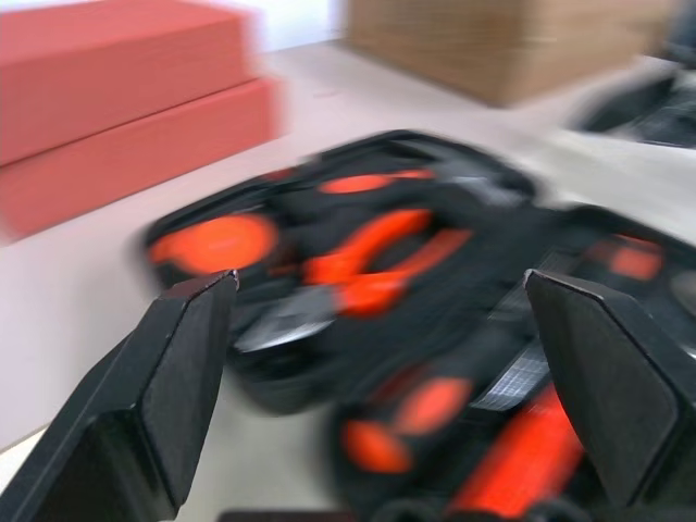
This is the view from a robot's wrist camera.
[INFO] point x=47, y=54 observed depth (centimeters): 22.8
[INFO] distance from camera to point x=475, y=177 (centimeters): 29.7
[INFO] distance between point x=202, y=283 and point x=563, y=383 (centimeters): 7.6
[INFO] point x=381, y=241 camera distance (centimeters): 23.5
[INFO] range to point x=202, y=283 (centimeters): 8.9
